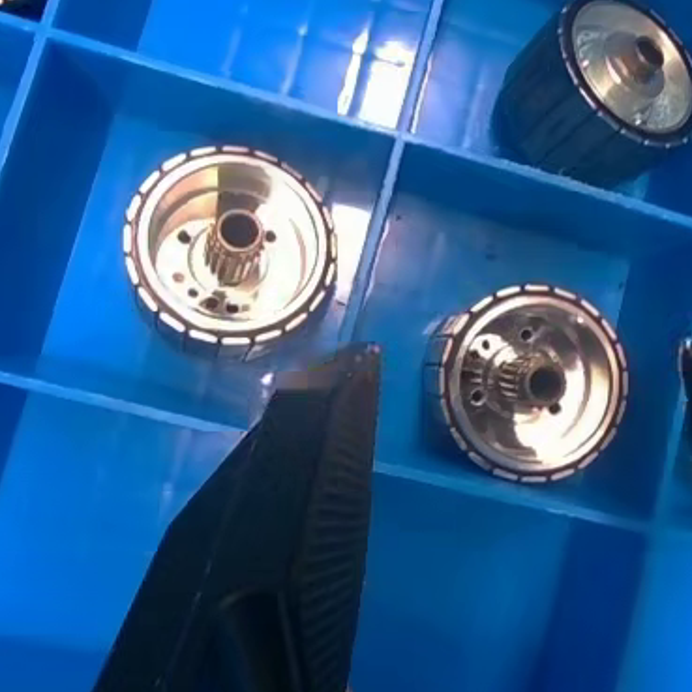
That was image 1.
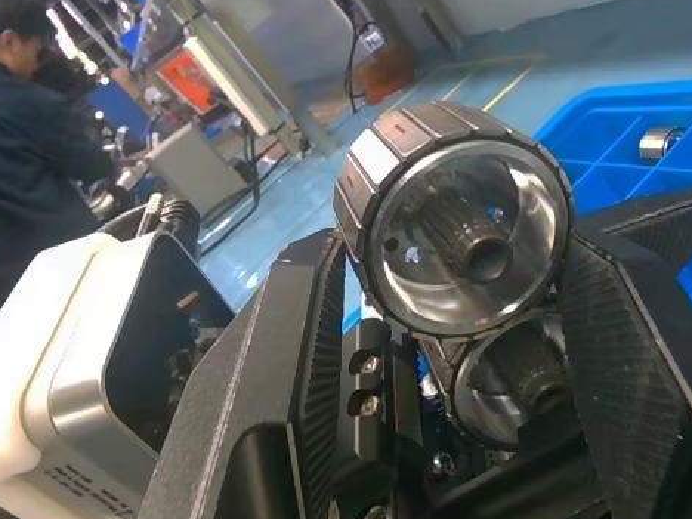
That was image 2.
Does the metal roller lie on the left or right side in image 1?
Right.
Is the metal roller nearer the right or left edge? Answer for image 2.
Right.
